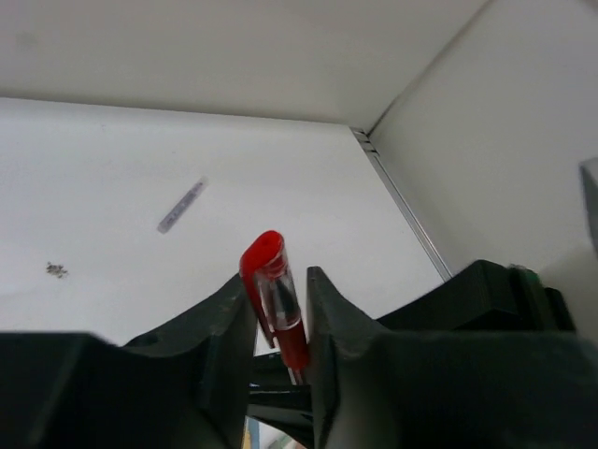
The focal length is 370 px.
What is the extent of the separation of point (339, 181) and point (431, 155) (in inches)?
9.76

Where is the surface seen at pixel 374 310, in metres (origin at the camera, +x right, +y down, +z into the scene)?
(0.125, 0.126, 0.578)

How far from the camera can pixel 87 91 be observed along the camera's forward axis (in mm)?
512

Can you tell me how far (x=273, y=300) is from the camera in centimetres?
11.1

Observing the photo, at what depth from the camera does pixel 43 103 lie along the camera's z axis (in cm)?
48.8

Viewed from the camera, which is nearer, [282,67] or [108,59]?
[108,59]

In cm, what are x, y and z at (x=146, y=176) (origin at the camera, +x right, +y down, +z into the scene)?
(-20.8, -7.5, 50.7)

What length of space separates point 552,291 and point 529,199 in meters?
0.658

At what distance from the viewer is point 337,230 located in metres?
0.637

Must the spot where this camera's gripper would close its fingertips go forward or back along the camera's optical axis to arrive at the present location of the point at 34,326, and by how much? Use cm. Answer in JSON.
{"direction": "forward", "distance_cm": 20.2}

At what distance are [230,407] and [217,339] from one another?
0.067ft

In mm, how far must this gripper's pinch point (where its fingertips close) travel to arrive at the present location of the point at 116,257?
344

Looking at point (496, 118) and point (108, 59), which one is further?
point (496, 118)

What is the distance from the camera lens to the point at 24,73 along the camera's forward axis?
17.99 inches

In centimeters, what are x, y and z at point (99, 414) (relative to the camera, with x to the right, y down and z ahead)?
(-1.9, 1.8, 3.5)

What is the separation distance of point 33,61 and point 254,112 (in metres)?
0.351

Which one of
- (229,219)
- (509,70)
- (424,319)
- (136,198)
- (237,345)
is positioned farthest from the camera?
(509,70)

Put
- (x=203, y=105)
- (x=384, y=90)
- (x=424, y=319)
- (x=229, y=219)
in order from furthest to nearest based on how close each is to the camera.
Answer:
(x=384, y=90)
(x=203, y=105)
(x=229, y=219)
(x=424, y=319)

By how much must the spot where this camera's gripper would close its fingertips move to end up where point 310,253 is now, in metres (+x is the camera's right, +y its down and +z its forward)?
(0.030, 0.020, 0.427)

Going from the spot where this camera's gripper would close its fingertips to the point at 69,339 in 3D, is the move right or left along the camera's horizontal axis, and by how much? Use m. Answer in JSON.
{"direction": "left", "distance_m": 0.016}

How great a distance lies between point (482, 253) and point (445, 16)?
46.7 cm

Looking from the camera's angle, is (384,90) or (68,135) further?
(384,90)

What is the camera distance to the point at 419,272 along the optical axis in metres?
0.683

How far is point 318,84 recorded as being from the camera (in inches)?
27.57

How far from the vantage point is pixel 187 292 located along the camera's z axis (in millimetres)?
445

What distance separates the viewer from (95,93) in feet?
1.709

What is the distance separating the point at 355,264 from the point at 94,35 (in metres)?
0.490
